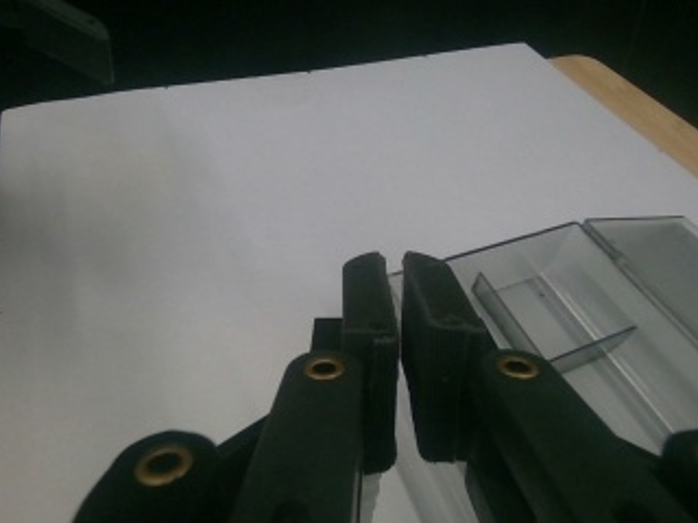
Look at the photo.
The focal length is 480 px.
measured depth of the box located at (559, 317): 11.0 in
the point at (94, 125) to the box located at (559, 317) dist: 14.1 in
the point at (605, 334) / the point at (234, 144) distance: 11.1 in
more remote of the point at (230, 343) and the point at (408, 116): the point at (408, 116)
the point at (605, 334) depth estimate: 10.5 in
